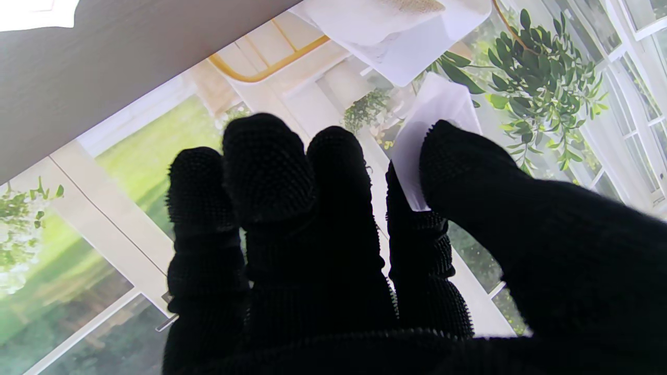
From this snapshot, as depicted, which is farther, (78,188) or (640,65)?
(640,65)

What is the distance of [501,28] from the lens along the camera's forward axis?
547 mm

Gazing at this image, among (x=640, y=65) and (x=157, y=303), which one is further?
(x=640, y=65)

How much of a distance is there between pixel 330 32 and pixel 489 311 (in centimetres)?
56.8

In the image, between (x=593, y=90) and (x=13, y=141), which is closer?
(x=13, y=141)

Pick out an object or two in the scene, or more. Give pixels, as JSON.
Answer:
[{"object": "small white label", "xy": [435, 109]}]

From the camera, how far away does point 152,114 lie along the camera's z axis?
1.356 ft

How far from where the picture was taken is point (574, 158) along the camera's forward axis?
587 millimetres

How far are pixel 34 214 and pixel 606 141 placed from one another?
106.2 centimetres

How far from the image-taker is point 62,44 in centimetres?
21.9

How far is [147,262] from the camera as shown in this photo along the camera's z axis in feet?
1.399

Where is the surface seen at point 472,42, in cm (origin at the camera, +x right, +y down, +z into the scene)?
(24.6, -26.5, 52.8)

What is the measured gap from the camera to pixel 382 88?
1.570 feet

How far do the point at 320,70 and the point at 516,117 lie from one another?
0.382 meters

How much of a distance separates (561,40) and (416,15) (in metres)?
0.343

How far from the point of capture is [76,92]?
294 millimetres

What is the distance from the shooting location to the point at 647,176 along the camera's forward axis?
0.680 m

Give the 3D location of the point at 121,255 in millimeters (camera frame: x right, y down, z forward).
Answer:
(-324, 105, 418)
